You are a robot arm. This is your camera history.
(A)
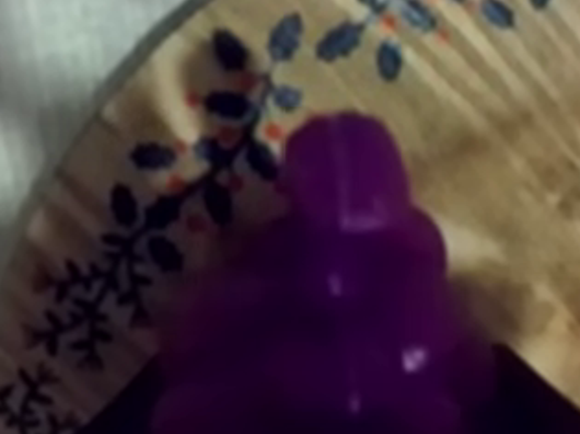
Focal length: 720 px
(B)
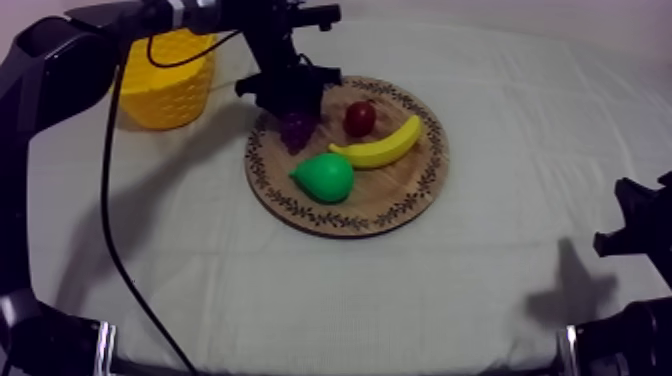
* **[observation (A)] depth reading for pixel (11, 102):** 134 mm
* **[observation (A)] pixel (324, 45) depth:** 129 mm
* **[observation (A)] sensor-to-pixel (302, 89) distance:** 132 mm
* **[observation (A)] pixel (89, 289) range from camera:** 136 mm
